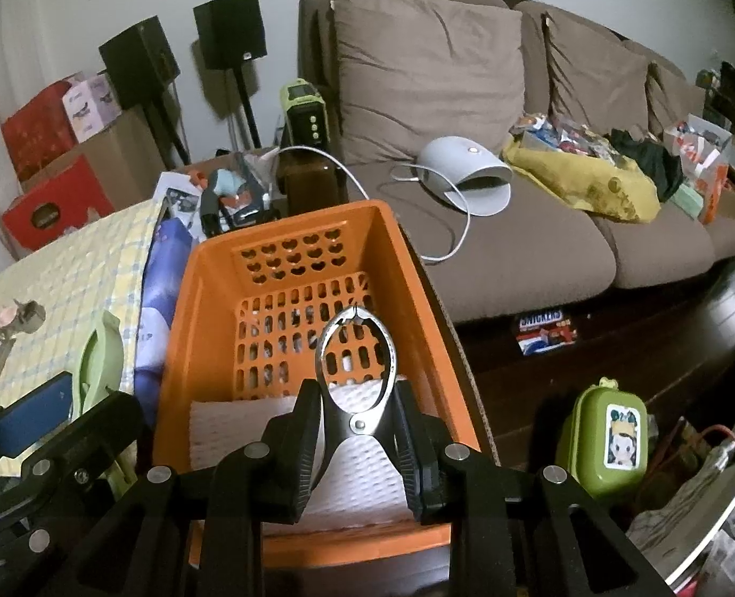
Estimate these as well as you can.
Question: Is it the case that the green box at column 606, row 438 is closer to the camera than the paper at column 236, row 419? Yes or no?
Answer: No

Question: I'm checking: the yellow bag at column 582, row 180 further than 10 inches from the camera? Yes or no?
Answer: Yes

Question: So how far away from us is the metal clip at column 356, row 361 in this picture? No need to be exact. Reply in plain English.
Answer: Along the camera's viewing axis, the metal clip at column 356, row 361 is 13 inches out.

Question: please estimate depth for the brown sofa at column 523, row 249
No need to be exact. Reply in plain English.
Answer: The distance from the camera to the brown sofa at column 523, row 249 comes out to 22 inches.

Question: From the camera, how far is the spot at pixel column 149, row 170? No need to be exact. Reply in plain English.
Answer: The camera depth at the spot at pixel column 149, row 170 is 30 inches.

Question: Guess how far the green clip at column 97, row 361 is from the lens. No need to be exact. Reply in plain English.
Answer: The camera sees the green clip at column 97, row 361 at a depth of 4 inches.

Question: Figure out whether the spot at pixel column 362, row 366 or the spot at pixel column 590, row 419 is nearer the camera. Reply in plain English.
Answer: Of the spot at pixel column 590, row 419 and the spot at pixel column 362, row 366, the camera is closer to the spot at pixel column 362, row 366.

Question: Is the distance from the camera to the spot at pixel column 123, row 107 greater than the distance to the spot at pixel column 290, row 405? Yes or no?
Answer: Yes

